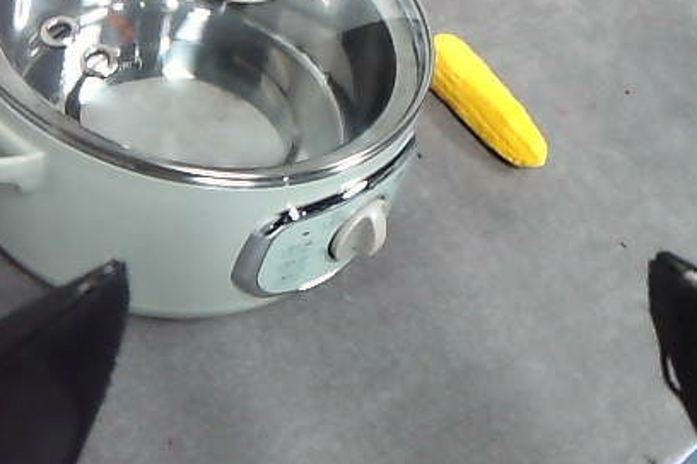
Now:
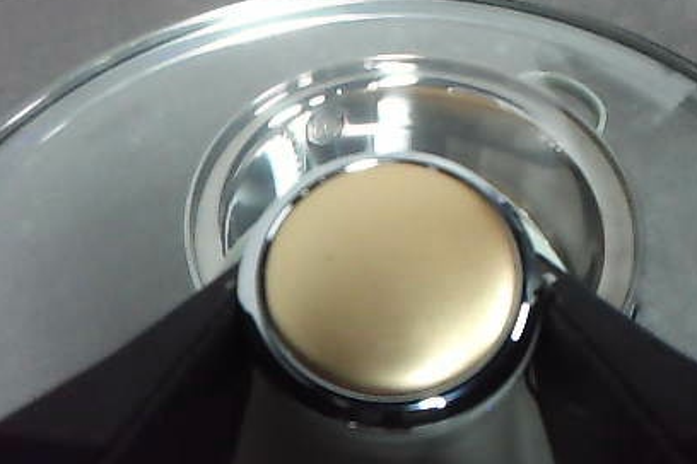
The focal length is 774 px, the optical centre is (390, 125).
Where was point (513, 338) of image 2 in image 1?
moved
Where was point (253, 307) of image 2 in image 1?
moved
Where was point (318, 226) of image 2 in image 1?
moved
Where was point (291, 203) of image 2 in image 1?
moved
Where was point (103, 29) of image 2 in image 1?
out of view
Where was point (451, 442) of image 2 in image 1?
moved
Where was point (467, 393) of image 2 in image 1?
moved
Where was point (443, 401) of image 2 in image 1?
moved
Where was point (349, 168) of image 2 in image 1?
moved
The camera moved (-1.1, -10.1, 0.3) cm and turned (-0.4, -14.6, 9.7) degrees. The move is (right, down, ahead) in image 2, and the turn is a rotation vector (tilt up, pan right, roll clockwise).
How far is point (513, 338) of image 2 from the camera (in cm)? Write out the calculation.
Same point in image 1: it moved, so can't triangulate
Depth: about 9.8 cm
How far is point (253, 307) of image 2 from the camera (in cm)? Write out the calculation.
Same point in image 1: it moved, so can't triangulate
Depth: about 10.1 cm
